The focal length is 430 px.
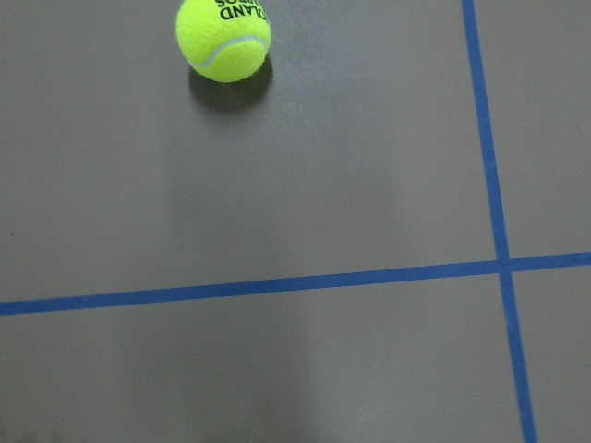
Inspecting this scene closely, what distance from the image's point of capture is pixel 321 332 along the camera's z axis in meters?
0.325

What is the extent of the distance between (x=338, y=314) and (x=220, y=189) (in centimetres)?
13.4

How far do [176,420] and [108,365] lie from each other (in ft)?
0.220

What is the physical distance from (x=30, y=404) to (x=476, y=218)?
1.215 feet

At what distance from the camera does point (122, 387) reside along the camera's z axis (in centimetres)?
32.3

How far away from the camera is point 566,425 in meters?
0.313

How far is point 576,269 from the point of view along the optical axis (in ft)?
1.069

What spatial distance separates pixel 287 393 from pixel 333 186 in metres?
0.162

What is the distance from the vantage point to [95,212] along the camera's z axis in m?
0.338

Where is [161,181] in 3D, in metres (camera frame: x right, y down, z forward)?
(-0.107, -0.031, 0.340)

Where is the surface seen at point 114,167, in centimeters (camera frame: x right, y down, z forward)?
(-14.5, -4.2, 34.2)

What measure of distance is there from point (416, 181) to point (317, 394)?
18.1cm

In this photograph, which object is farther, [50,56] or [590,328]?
[50,56]

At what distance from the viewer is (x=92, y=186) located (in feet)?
1.116

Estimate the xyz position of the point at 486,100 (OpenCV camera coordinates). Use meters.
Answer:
(0.153, -0.096, 0.341)

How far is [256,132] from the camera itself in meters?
0.342

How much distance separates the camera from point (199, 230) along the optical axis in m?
0.335

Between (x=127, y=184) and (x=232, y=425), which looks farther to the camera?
(x=127, y=184)

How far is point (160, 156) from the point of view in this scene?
342 mm

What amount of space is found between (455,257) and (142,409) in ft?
0.868

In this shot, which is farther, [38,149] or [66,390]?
[38,149]
